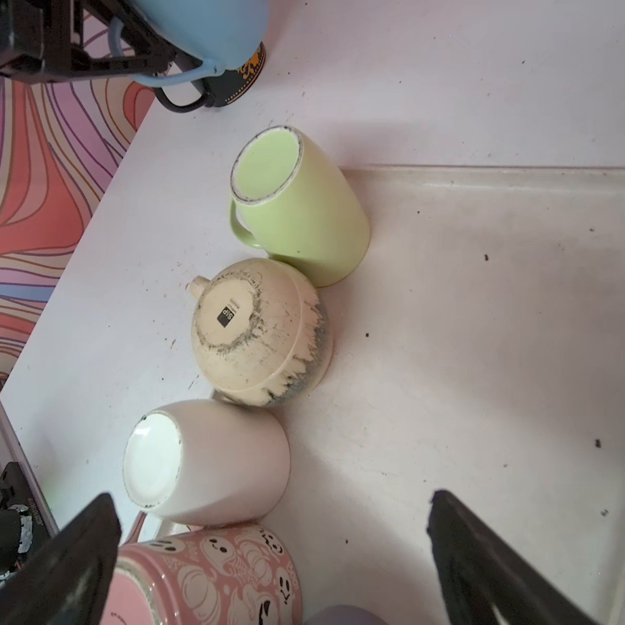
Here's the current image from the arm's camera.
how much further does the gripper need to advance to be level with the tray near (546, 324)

121 mm

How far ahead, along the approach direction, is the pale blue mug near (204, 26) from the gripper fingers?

242 mm

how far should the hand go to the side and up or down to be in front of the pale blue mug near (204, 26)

40 mm to the left / 144 mm up

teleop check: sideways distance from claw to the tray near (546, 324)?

170 mm to the right

